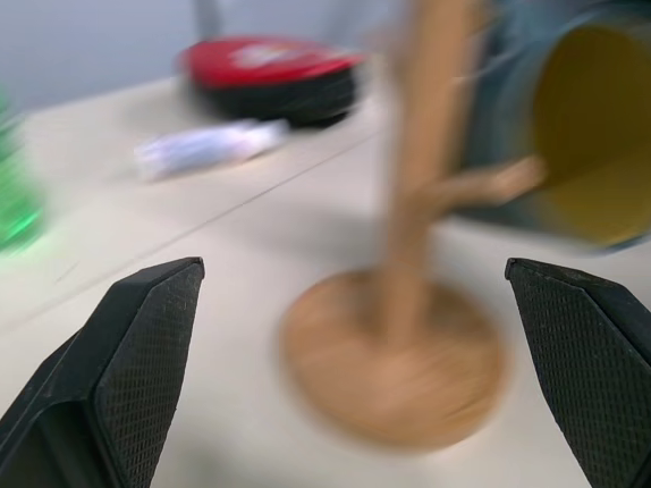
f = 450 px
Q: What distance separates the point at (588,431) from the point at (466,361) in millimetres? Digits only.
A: 170
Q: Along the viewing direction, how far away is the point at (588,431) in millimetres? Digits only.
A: 73
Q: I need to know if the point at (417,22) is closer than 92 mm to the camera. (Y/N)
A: N
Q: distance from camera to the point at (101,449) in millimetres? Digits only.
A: 59
